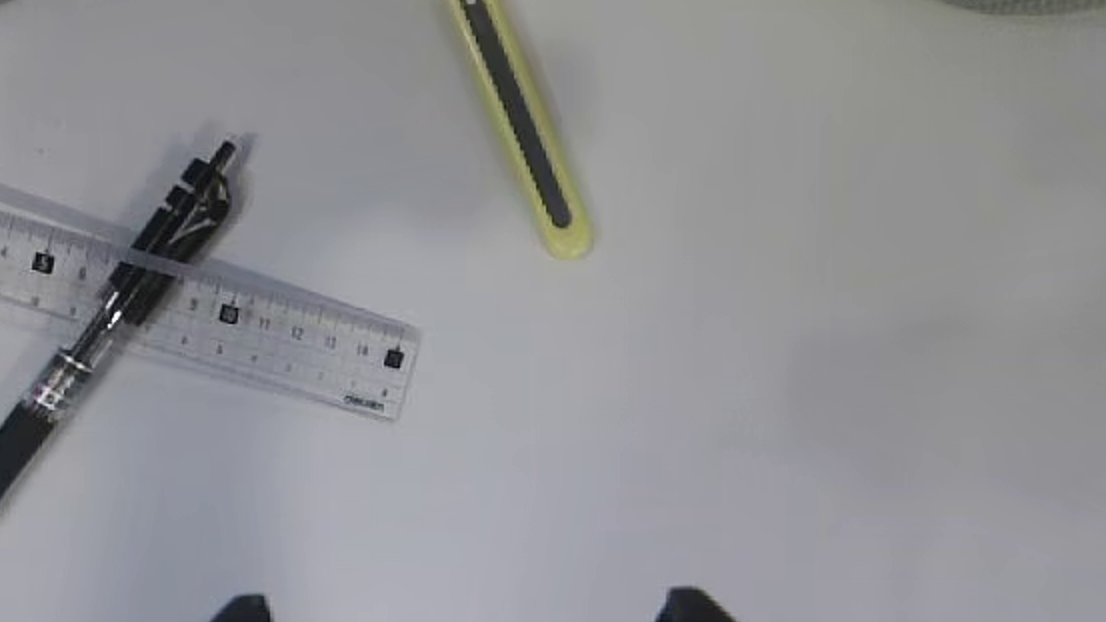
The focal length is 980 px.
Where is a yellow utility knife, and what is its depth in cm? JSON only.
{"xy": [509, 87], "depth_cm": 28.8}
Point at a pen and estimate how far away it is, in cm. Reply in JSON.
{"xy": [193, 213], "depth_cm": 27.7}
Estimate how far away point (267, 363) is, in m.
0.289
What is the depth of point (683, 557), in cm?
31.6
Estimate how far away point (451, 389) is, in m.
0.301
